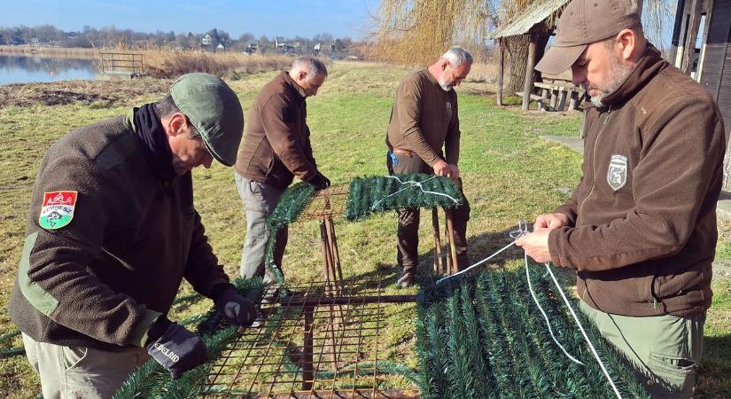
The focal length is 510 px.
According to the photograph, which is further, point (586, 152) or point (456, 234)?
point (456, 234)

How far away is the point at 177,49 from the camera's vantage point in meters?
32.1

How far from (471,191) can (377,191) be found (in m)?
3.79

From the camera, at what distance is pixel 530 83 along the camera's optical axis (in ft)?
46.6

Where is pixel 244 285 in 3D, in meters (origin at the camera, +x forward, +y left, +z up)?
(2.29, 0.54, -0.39)

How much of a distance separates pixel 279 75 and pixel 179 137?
2.29m

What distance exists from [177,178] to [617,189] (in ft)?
5.01

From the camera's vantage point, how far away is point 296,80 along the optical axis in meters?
3.87

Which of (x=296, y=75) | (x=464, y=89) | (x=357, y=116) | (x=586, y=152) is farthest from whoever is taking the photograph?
(x=464, y=89)

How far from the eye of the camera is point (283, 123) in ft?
12.1

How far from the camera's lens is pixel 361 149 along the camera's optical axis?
10.5m

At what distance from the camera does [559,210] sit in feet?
6.65

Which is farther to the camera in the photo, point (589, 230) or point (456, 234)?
point (456, 234)

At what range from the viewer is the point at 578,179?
735 cm

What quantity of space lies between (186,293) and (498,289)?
3.20 meters

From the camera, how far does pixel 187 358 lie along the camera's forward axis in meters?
1.50

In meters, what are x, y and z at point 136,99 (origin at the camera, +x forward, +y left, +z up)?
(18.66, 8.43, 3.66)

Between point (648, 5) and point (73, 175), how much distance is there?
12354 millimetres

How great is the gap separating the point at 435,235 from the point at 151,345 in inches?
118

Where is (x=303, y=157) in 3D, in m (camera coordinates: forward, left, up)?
(3.74, 0.46, 0.31)

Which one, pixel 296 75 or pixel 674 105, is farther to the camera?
pixel 296 75

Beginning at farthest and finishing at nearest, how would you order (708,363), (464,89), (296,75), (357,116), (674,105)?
(464,89) > (357,116) > (296,75) > (708,363) > (674,105)

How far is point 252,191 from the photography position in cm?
388
